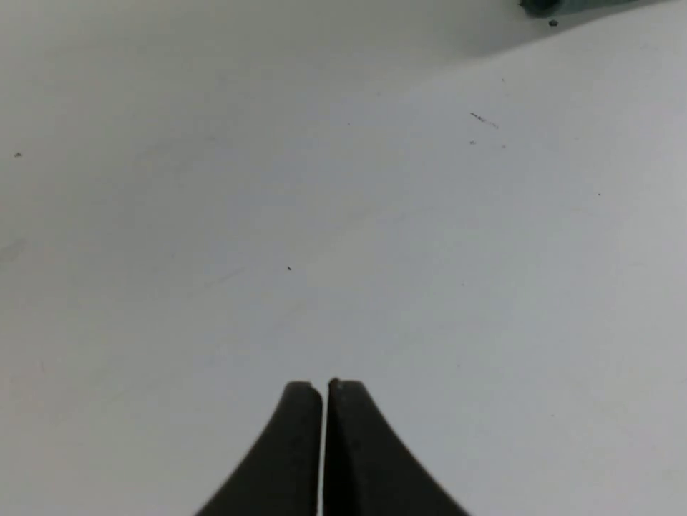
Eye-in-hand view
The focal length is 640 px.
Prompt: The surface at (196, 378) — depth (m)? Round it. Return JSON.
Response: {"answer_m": 0.28}

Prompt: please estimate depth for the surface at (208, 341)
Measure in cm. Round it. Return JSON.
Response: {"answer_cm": 29}

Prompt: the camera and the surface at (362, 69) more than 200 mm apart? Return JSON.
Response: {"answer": true}

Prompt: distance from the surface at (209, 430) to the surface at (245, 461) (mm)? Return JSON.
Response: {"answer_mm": 205}

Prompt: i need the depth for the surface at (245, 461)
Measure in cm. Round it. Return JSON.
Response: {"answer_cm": 9}

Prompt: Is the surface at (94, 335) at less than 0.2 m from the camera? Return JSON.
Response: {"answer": false}

